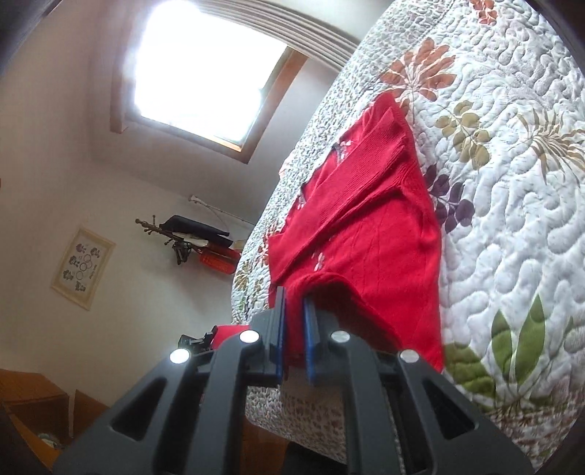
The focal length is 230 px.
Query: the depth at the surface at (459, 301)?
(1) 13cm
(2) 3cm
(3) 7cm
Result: (1) 13cm
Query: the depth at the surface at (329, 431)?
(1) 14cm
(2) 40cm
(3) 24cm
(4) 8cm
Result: (3) 24cm
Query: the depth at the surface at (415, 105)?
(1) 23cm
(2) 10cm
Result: (1) 23cm
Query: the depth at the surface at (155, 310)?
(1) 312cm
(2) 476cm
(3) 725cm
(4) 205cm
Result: (4) 205cm
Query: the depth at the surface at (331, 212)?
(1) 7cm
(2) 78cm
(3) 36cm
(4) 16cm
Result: (3) 36cm
